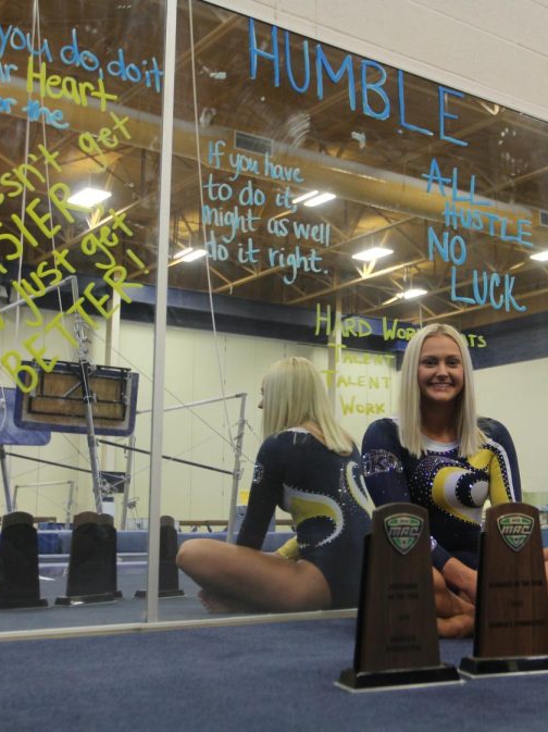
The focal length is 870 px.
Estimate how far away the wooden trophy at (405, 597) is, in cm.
170.3
